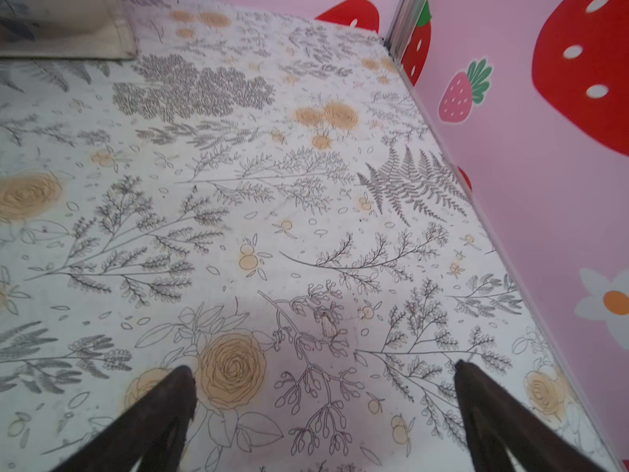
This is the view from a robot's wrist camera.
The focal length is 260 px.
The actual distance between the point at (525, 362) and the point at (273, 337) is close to 8.0 in.
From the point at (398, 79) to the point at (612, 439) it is 17.0 in.
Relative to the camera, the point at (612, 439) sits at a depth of 7.9 in.
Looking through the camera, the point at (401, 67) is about 17.4 in away.
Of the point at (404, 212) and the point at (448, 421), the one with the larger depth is the point at (404, 212).
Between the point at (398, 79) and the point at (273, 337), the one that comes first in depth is the point at (273, 337).
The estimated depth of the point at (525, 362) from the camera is 8.2 in.
